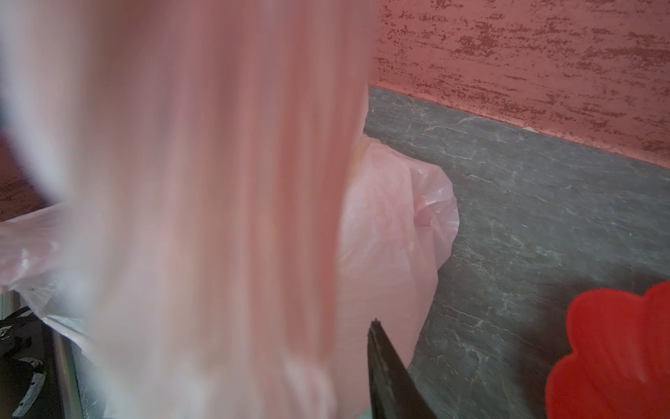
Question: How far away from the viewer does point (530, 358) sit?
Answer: 0.228 metres

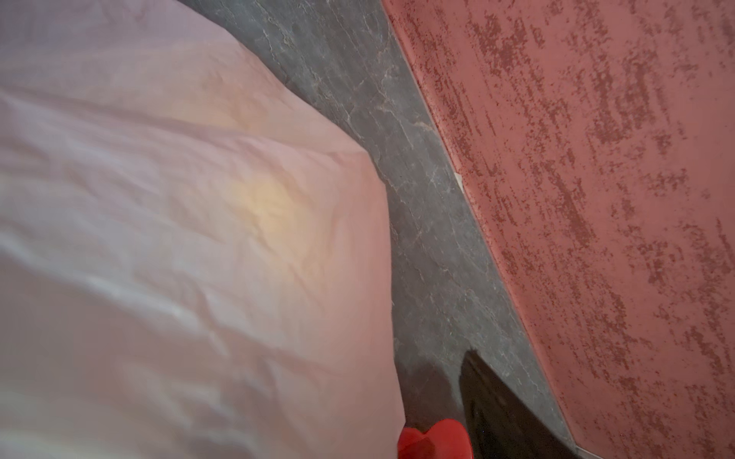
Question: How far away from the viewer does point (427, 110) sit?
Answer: 0.401 metres

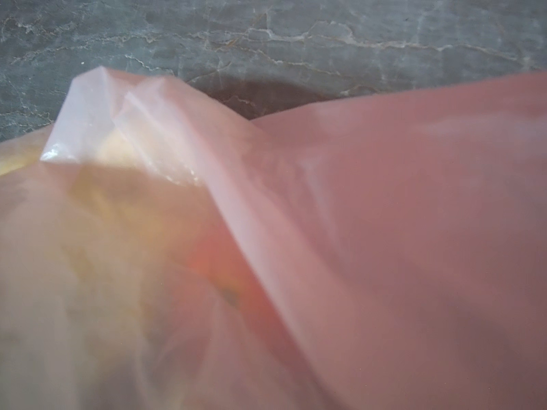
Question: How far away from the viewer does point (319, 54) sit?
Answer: 0.168 metres

